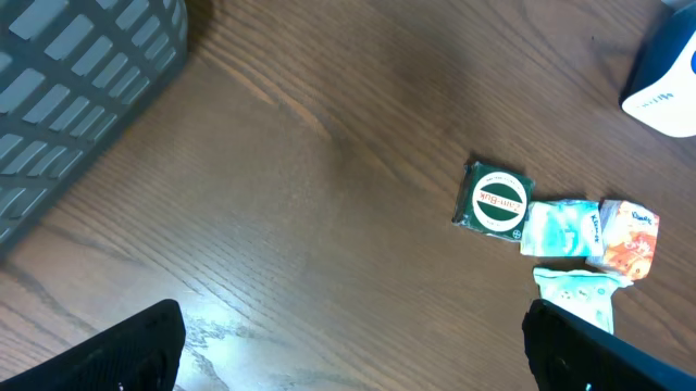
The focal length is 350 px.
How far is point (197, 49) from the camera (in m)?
0.326
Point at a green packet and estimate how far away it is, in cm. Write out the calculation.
Pixel: (494, 197)
Endpoints: (459, 192), (525, 209)
Span in the image = sqrt((525 - 459)^2 + (209 - 192)^2) = 68 px
Actual span: about 6.3 cm
Distance = focal length * actual span / span in the image = 350 * 6.3 / 68 = 32.4 cm
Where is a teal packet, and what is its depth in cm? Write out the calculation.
Pixel: (561, 234)
Endpoints: (524, 228), (600, 228)
Span in the image = 600 - 524 = 76 px
Actual span: about 7.5 cm
Distance = focal length * actual span / span in the image = 350 * 7.5 / 76 = 34.5 cm
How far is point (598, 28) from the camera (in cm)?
39.4
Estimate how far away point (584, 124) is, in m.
0.381
